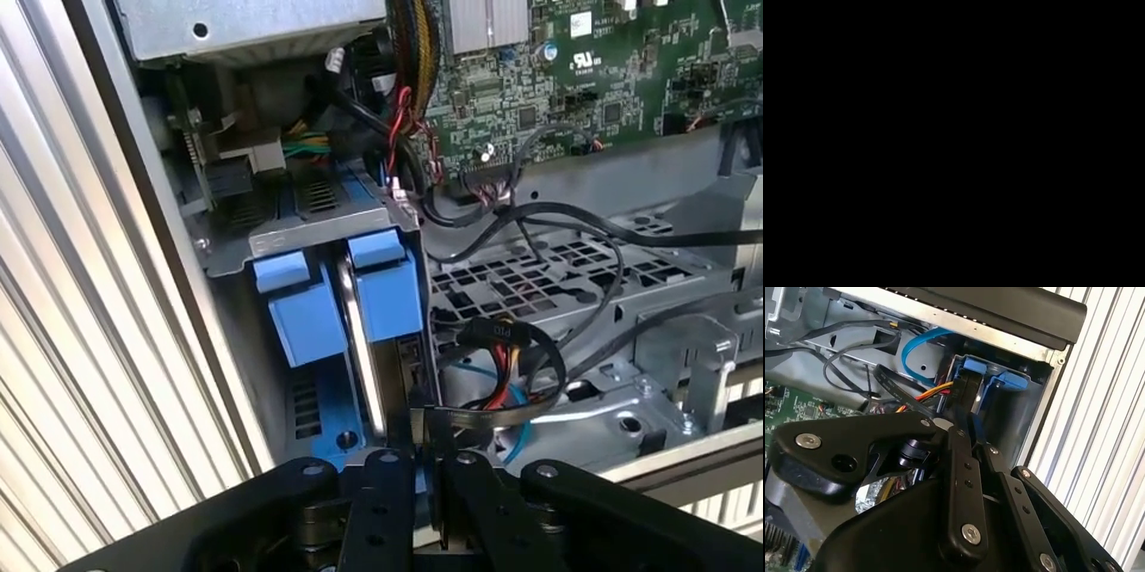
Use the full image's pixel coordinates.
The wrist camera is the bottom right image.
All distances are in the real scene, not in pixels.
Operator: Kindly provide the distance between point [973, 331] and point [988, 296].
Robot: about 0.024 m
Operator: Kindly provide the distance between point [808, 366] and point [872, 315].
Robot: about 0.159 m
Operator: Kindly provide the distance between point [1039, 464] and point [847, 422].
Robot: about 0.318 m
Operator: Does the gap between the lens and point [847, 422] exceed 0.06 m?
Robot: yep
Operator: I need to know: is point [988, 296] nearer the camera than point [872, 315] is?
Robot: yep
